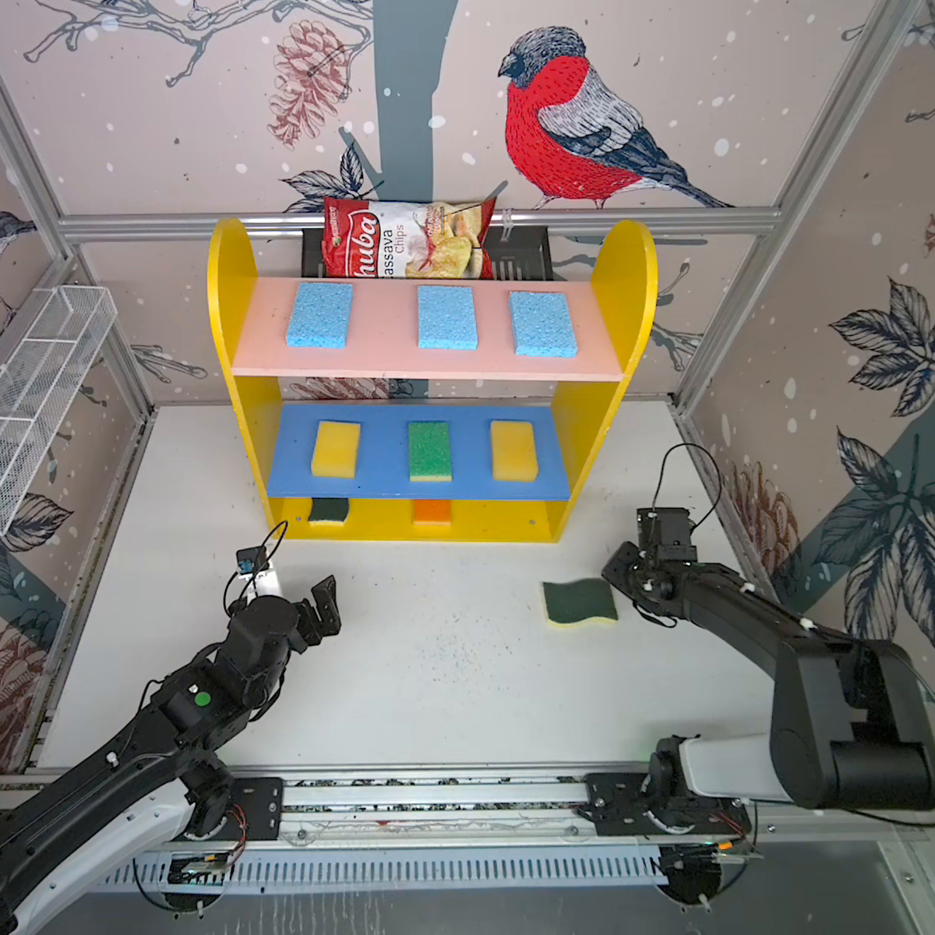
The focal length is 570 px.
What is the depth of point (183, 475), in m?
1.106
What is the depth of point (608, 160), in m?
0.902
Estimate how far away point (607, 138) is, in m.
0.880
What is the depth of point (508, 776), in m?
0.777
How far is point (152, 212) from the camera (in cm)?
94.0
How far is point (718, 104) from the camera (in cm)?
83.7
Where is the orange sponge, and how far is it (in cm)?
(427, 512), 102.5 cm
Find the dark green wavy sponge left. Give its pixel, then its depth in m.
(322, 508), 1.027 m
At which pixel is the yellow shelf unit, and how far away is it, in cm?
(414, 417), 99.9 cm
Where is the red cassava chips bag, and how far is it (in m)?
(361, 238), 0.881 m
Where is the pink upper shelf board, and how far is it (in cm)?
(383, 342), 74.0 cm
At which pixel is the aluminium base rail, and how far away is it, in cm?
(406, 835), 73.2 cm
